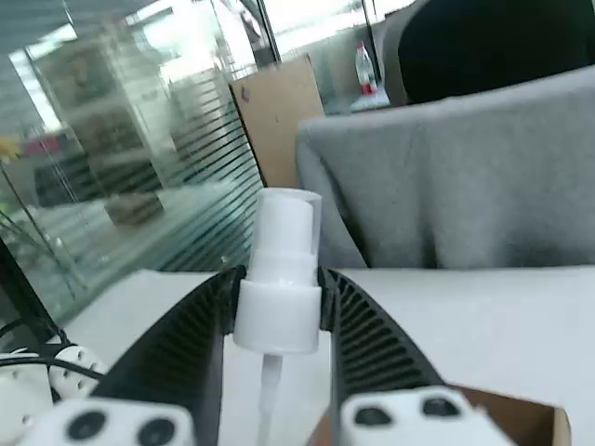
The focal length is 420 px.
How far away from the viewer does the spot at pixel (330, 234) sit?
632 mm
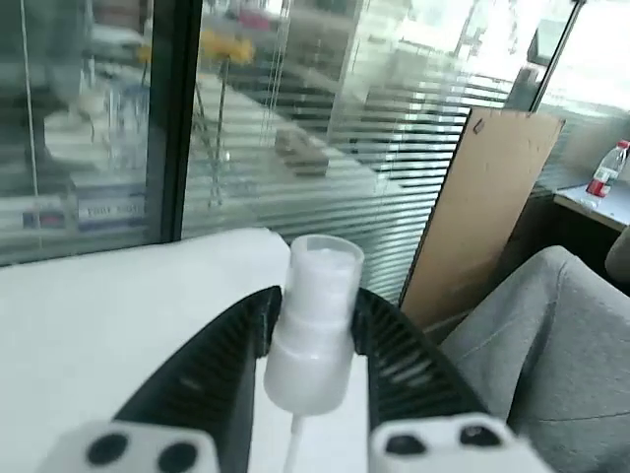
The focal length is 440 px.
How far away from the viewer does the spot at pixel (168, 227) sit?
686 mm
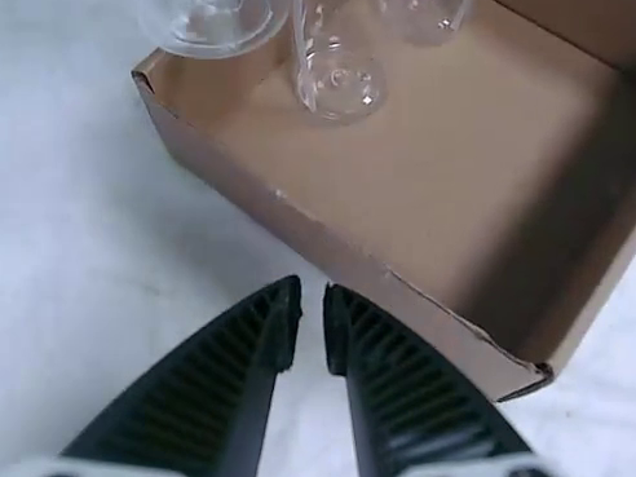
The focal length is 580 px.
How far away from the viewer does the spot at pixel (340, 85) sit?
271 mm
